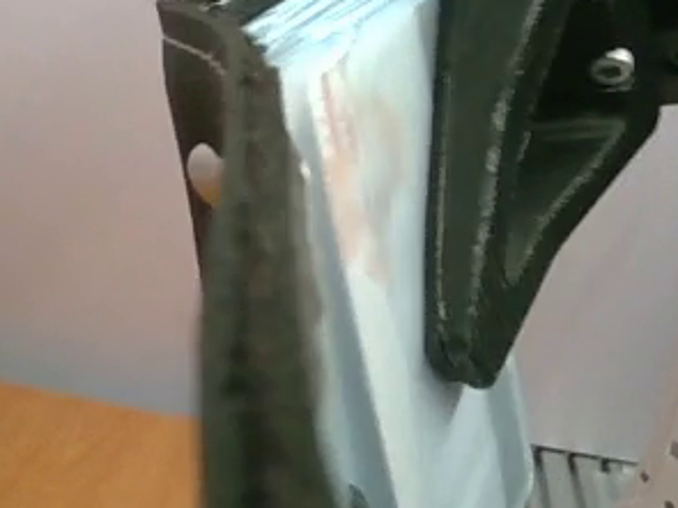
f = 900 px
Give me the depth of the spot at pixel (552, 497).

The camera is 774 millimeters from the spot at pixel (552, 497).

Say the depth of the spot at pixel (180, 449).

About 759 millimeters.

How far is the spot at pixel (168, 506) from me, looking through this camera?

Approximately 690 millimeters.

